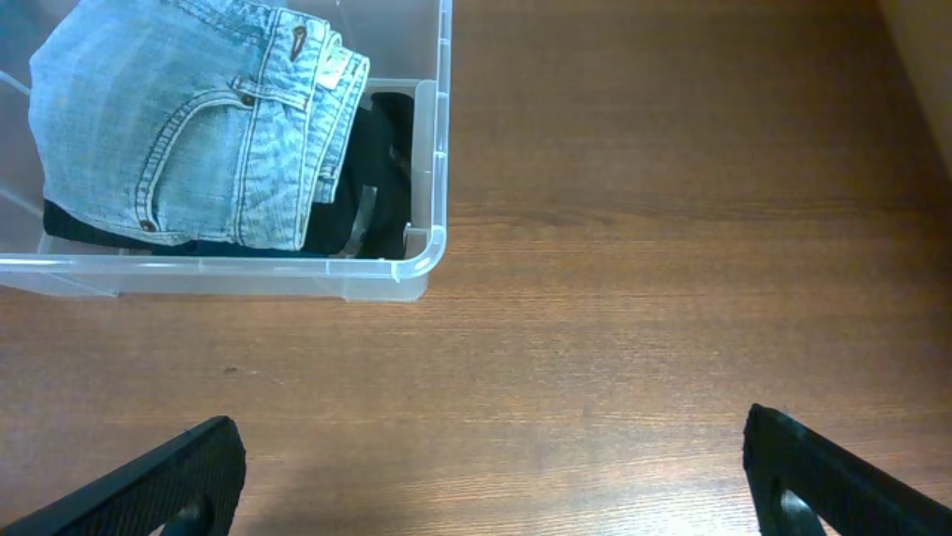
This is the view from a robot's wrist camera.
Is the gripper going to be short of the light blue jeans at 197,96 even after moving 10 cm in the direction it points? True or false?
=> true
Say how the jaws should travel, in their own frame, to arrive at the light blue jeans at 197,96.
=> left by 0.195 m; up by 0.040 m; forward by 0.283 m
